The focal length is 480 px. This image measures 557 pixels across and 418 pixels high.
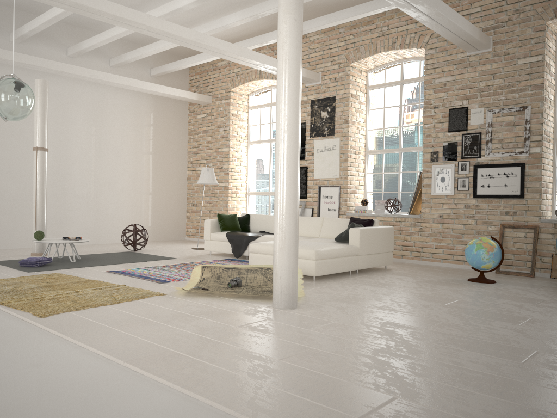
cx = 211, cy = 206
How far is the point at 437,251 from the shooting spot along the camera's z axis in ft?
26.9

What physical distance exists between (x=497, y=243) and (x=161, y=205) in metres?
7.77

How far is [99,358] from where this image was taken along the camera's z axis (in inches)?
123

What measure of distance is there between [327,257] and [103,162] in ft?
21.1

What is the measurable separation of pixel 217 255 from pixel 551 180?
5.55 meters

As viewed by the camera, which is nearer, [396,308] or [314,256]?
[396,308]

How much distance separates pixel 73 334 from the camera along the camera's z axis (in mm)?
3618

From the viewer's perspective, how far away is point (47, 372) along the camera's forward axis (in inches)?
113

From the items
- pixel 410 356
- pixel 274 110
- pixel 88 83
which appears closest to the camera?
pixel 410 356

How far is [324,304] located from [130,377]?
2602 millimetres

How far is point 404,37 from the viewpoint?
8.62 meters

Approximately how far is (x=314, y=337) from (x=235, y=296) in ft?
5.23

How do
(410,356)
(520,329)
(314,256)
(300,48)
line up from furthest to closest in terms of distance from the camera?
1. (314,256)
2. (300,48)
3. (520,329)
4. (410,356)

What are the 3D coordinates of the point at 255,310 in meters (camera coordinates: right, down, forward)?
(0.41, 0.97, 4.53)

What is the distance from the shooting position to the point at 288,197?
15.0ft

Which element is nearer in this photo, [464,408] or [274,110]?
[464,408]

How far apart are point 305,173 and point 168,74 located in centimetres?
467

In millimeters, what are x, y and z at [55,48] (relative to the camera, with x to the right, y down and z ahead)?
(-3300, -3349, 10263)

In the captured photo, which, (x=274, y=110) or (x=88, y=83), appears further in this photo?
(x=274, y=110)

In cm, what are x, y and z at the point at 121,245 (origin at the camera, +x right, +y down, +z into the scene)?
(-201, 87, 1078)

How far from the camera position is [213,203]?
12125 millimetres

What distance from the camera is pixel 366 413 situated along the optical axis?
2.33 m

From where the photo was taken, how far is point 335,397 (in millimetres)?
2531
